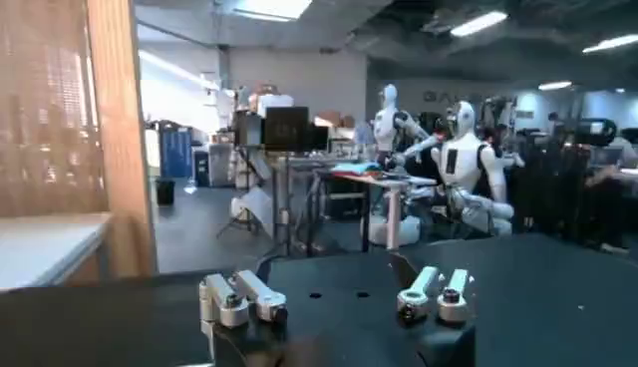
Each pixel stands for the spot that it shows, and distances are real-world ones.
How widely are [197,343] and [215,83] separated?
7549 mm

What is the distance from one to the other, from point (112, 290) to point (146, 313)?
12.0 centimetres

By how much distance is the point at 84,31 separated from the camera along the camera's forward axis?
47.32 inches

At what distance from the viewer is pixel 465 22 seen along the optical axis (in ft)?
22.374

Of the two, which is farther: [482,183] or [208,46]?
[208,46]

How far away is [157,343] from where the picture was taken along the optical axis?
41.2 cm

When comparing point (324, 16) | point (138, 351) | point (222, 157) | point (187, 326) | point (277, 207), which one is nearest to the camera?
point (138, 351)

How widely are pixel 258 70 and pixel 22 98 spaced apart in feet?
21.520

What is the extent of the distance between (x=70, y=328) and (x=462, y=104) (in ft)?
7.410

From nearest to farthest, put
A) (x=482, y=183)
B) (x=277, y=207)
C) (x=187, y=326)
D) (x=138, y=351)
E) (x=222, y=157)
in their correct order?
(x=138, y=351)
(x=187, y=326)
(x=482, y=183)
(x=277, y=207)
(x=222, y=157)

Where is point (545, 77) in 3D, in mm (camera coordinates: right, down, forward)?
(4617, -2250, 6658)

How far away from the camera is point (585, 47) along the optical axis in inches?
248.20

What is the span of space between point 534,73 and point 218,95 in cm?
673.7

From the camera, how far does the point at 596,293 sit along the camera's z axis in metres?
0.554

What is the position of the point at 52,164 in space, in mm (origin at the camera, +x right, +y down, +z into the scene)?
(-997, -88, 1216)

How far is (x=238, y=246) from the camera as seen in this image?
125.14 inches

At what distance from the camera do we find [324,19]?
5911 mm

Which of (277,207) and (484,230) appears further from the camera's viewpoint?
(277,207)

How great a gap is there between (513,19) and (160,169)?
8130 mm

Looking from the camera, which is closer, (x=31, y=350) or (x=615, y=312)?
(x=31, y=350)

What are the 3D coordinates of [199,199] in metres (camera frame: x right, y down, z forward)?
(-1.967, 0.203, 5.399)

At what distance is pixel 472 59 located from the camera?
729.0 centimetres

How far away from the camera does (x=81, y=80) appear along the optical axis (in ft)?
4.024
